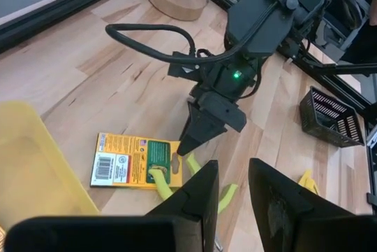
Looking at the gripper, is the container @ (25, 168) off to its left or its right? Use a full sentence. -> The side of the gripper that the container @ (25, 168) is on is the left.
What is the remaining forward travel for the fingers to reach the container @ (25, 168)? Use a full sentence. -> The approach-axis offset between the TCP and the container @ (25, 168) is 12.8 centimeters.
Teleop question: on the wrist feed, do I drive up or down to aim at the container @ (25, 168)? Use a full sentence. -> Pointing the TCP at the container @ (25, 168) means moving it in the image down.
